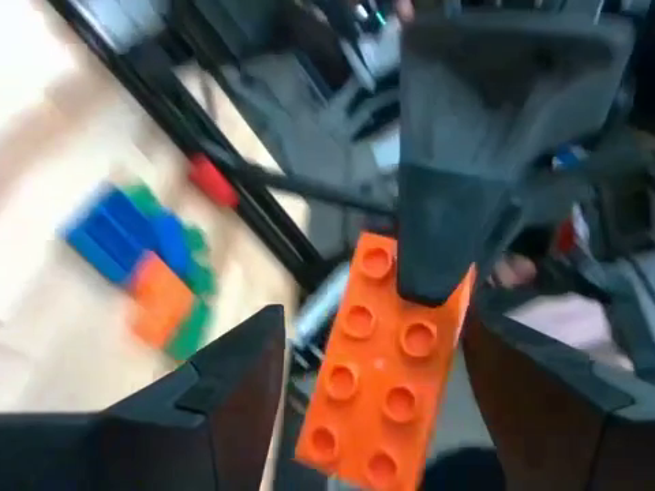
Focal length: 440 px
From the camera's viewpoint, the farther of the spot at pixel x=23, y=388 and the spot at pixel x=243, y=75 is the spot at pixel x=243, y=75.
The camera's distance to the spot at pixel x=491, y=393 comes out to 9 centimetres.
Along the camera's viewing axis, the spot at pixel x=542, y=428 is 7 centimetres out.
